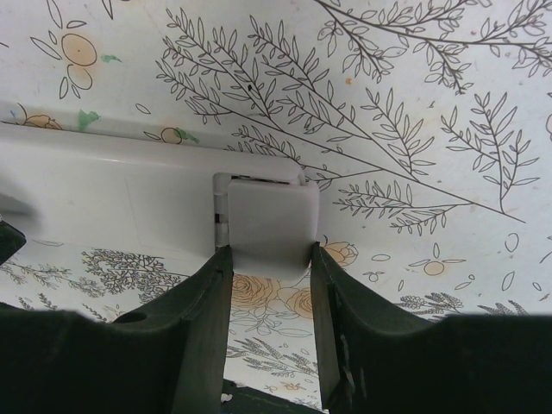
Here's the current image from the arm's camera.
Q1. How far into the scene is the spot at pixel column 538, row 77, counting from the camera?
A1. ~10.6 cm

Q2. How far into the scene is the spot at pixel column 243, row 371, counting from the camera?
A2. ~24.1 cm

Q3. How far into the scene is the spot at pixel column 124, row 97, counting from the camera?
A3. ~12.9 cm

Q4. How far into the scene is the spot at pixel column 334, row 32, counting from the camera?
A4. ~10.6 cm

